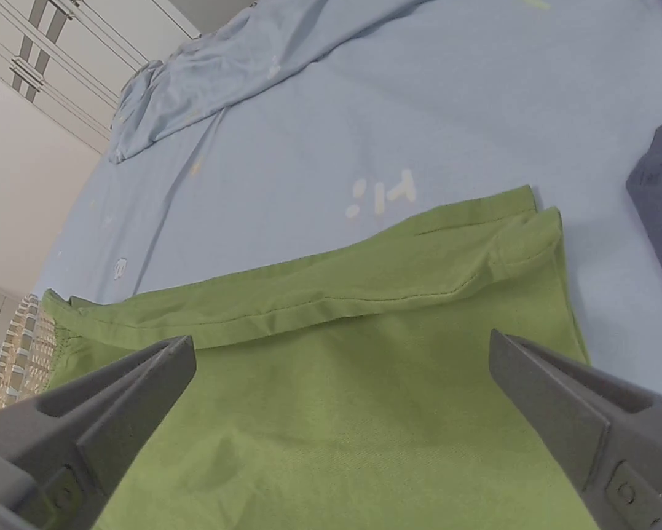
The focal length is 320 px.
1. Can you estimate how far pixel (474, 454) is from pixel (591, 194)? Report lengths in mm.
129 millimeters
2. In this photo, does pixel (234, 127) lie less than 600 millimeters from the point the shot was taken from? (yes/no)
yes
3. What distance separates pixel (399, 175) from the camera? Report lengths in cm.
20.4 centimeters
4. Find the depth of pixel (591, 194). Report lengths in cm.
12.9 centimeters
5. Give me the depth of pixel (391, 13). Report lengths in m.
0.278 meters
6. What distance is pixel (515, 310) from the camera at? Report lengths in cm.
13.0 centimeters
